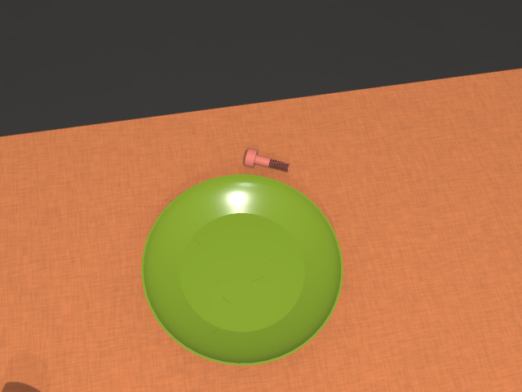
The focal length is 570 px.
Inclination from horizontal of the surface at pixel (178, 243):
25 degrees
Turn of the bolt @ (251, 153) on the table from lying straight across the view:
16 degrees
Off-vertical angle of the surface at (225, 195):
61 degrees
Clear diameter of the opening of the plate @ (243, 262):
14.2 centimeters
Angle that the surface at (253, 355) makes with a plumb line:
54 degrees
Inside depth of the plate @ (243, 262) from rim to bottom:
1.5 centimeters
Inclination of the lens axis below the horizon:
63 degrees
